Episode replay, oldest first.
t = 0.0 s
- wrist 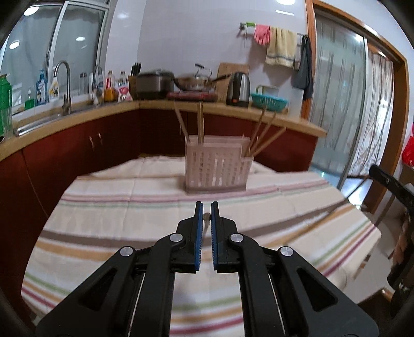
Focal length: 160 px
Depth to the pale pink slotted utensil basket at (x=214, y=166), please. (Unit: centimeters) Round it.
41 cm
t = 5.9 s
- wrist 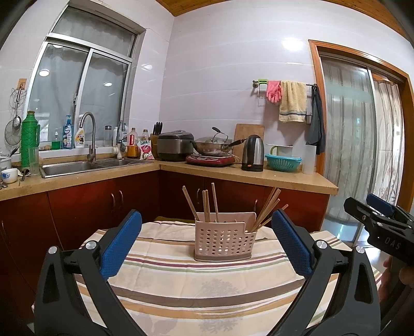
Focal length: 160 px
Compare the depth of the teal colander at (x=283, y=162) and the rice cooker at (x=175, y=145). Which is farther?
the rice cooker
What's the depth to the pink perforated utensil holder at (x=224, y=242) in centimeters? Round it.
42 cm
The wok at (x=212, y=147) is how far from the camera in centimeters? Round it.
113 cm
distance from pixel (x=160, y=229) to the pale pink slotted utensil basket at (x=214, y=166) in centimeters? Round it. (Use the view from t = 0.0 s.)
21 cm
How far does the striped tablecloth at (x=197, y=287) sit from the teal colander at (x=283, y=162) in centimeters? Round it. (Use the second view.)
93 cm
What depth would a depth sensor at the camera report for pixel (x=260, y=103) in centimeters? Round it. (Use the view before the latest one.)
100 cm
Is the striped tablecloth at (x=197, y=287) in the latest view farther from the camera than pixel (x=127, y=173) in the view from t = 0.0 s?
no
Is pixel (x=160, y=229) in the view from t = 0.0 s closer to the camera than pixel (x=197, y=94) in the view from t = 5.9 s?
yes
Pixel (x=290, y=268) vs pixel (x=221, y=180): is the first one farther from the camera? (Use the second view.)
no
